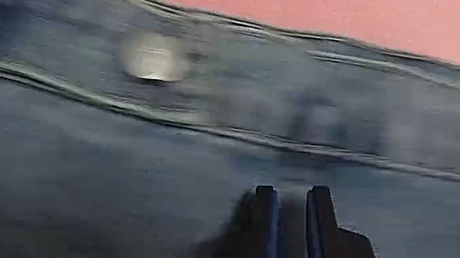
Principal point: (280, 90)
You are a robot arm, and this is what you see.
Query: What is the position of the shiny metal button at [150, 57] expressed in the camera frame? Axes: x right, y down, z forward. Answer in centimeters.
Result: (-3.4, -1.0, 10.4)
